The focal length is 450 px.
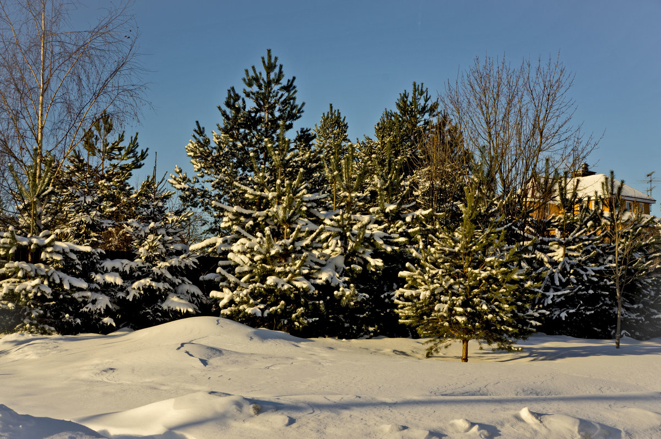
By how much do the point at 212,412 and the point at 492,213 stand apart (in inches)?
591

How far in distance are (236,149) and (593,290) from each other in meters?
13.4

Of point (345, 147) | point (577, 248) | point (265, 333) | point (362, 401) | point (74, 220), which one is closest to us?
point (362, 401)

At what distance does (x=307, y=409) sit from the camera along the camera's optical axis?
4379mm

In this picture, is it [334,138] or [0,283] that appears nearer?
[0,283]

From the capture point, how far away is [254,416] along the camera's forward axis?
409cm

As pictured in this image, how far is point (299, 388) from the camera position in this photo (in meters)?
5.78

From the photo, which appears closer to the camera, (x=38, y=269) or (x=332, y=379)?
(x=332, y=379)

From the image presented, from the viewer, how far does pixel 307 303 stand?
36.6 feet

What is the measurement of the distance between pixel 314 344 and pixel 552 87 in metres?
14.4

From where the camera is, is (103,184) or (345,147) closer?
(103,184)

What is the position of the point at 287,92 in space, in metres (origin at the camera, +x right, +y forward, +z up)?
(-1.63, 16.95, 4.82)

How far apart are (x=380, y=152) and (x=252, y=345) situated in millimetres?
14410

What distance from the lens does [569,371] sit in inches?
313

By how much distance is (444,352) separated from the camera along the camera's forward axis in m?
11.6

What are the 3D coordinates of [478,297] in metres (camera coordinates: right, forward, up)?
(3.11, 9.41, -1.63)

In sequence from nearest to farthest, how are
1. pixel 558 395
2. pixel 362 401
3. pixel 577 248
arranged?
pixel 362 401 < pixel 558 395 < pixel 577 248

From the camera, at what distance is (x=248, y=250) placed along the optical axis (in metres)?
11.5

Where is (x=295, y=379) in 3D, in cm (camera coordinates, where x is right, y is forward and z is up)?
(-49, 633, -227)

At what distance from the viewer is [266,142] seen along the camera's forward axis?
15.0 m

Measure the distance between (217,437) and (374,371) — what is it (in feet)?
12.3

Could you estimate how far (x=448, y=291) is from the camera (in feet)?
31.2

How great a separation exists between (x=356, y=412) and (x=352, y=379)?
1.96 m
